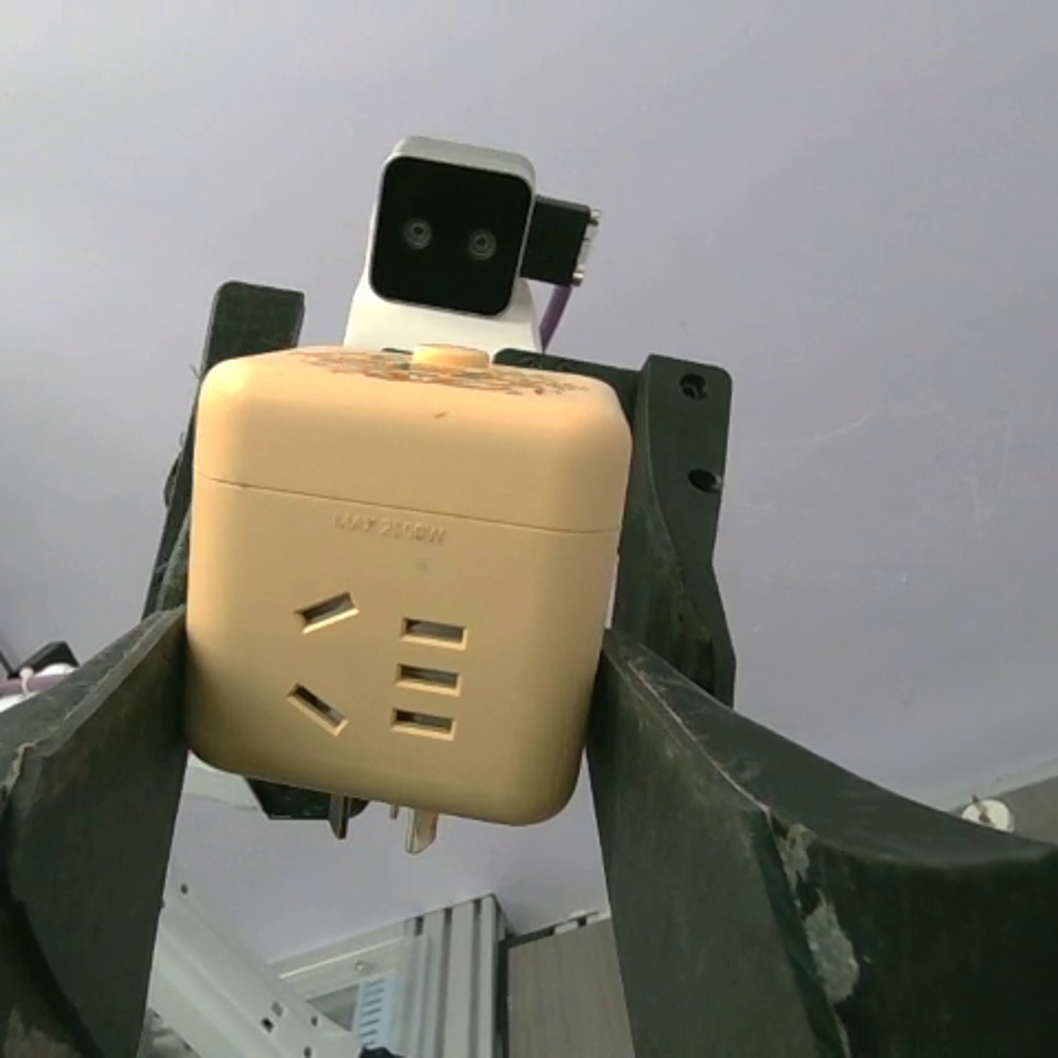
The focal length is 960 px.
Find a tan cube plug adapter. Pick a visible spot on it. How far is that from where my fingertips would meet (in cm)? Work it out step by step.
Where the fingertips would meet: pixel (391, 640), depth ≈ 14.9 cm
Tan cube plug adapter: pixel (408, 479), depth ≈ 11.8 cm
Ahead = object depth − fingertip depth = 11.8 − 14.9 = -3.1 cm
Right of the fingertips ≈ 0.3 cm
Down from the fingertips ≈ -2.3 cm
Distance = √(ahead² + right² + down²) = √((-3.1)² + 0.3² + (-2.3)²) = 3.9 cm
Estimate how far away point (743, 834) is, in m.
0.078
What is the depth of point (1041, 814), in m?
0.685
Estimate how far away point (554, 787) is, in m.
0.127
